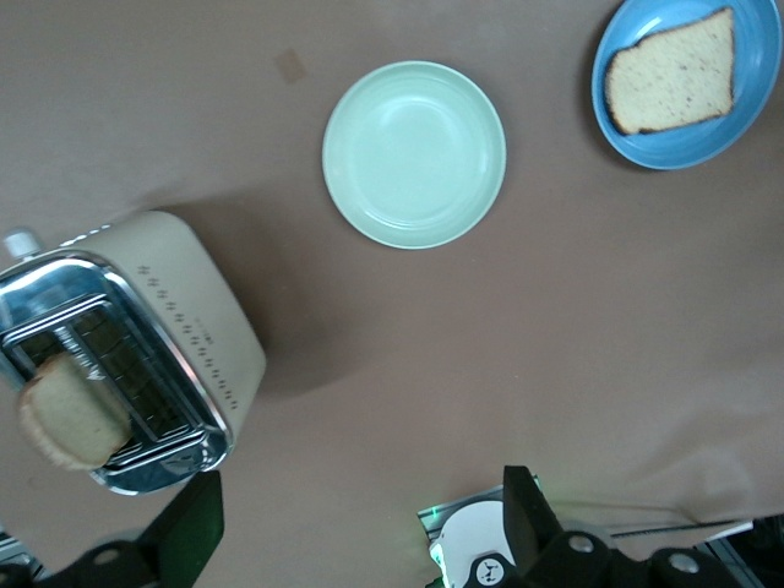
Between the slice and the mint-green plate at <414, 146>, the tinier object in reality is the slice.
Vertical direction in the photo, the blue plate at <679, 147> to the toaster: down.
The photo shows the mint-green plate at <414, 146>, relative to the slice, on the left.
